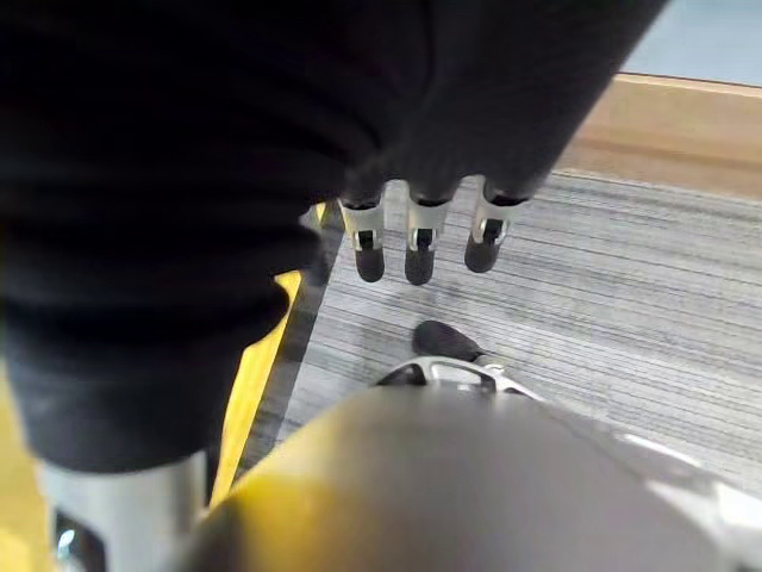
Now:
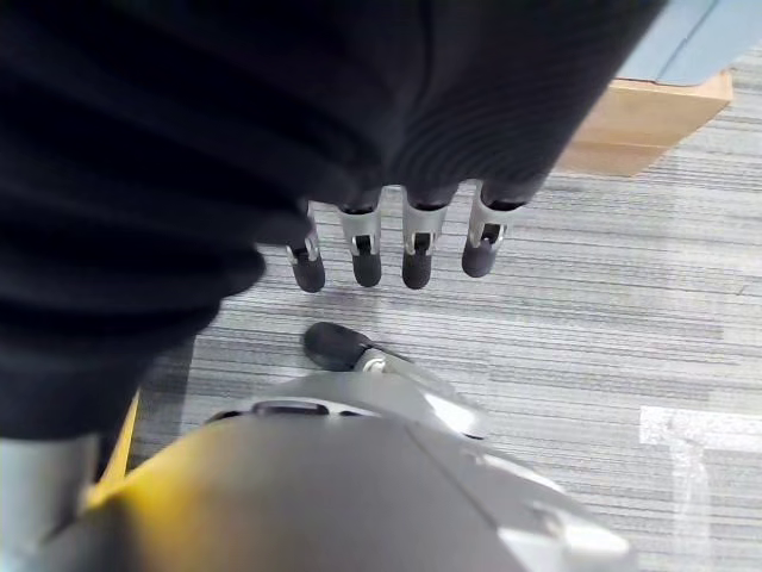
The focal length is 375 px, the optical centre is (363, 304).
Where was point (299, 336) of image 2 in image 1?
[409, 330]
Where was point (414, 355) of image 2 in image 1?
[524, 373]
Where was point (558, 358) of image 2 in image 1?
[698, 409]
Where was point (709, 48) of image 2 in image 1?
out of view
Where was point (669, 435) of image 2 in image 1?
out of view
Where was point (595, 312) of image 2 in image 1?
[754, 366]
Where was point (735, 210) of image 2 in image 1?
out of view
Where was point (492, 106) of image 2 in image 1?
on the gripper
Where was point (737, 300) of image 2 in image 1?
out of view
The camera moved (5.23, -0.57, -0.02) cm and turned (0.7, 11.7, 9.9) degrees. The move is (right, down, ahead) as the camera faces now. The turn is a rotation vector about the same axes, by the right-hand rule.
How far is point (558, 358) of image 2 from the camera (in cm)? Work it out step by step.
Same point in image 1: (698, 409)
Lens distortion: small
Corrected for the turn = (698, 409) rotated by (-0.7, -11.7, -9.9) degrees = (592, 354)
Parallax in x = 592 − 558 = 34 px
Pixels from centre = 592 − 363 = 229 px
Depth = (focal length × move right − pixels from centre × move ahead) ÷ parallax = (375 × 5.23 − 229 × (-0.02)) ÷ 34 = (1961.25 − (-4.58)) ÷ 34 = 1965.83 ÷ 34 = 57.8 cm
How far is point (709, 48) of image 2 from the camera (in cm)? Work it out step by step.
Same point in image 1: out of view, so can't triangulate
Estimated depth ≈ 37.2 cm
